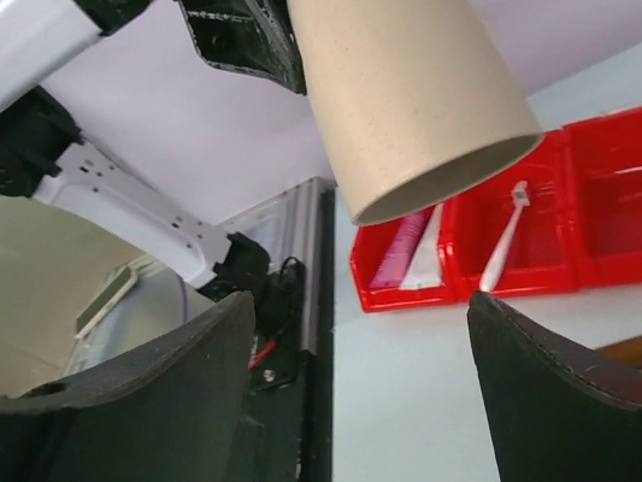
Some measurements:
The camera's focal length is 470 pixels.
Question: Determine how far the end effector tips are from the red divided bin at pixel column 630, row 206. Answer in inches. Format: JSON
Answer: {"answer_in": 18}

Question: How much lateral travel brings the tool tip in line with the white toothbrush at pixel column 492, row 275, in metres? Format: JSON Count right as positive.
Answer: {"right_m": 0.13}

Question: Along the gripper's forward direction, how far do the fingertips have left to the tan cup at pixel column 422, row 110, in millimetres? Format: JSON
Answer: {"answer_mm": 44}

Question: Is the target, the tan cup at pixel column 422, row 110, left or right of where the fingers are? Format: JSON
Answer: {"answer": "right"}

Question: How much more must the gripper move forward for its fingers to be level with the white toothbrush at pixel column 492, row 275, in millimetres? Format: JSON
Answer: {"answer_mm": 189}

